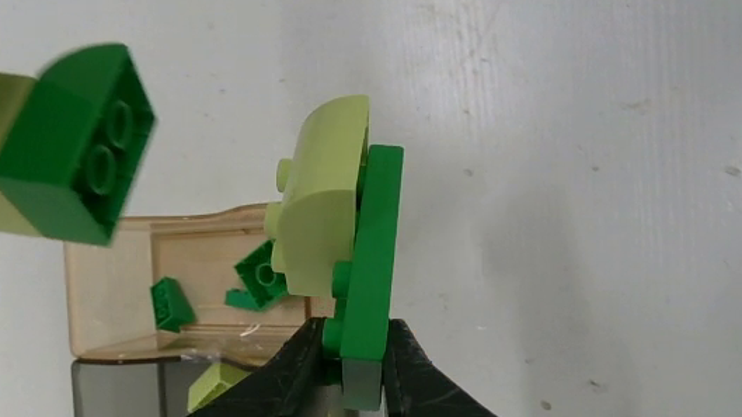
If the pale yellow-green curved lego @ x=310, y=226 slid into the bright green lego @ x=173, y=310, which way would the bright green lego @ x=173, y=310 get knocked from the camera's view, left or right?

left

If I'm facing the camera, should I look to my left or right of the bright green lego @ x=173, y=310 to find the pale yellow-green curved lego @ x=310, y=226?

left

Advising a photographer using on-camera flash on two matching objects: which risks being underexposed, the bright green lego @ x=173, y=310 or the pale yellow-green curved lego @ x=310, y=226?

the bright green lego

